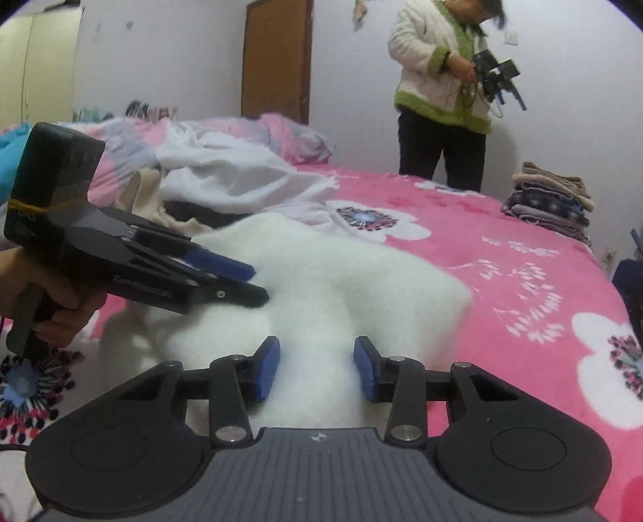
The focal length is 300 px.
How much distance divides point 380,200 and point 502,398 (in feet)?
2.314

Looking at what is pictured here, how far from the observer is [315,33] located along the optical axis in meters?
1.824

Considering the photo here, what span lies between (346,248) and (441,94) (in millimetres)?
1082

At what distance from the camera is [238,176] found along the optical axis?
0.406 metres

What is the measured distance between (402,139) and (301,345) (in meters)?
1.220

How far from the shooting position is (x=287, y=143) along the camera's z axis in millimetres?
1201

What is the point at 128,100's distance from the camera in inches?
61.65

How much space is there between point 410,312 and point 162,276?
128 millimetres

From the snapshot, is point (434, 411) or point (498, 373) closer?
point (434, 411)

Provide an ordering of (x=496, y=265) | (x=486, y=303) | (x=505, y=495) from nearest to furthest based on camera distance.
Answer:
(x=505, y=495) < (x=486, y=303) < (x=496, y=265)

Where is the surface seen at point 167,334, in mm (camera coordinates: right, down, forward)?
(-82, 32, 145)

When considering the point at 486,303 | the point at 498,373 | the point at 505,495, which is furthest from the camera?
the point at 486,303

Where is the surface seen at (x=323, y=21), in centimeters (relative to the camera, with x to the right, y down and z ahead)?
(3.1, -199.7, 173.1)

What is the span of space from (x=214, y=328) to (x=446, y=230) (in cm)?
48.9

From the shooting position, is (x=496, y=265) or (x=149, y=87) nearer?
(x=496, y=265)

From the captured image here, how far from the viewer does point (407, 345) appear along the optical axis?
124mm

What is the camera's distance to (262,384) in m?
0.094

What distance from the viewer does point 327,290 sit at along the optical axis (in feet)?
0.518

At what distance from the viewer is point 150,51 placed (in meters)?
1.521

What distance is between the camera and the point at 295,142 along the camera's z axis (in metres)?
1.250

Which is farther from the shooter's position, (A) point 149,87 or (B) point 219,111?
(B) point 219,111

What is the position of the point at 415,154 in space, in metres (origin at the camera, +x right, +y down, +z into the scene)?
(0.391, -0.497, 1.115)

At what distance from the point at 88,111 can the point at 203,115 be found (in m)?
1.008
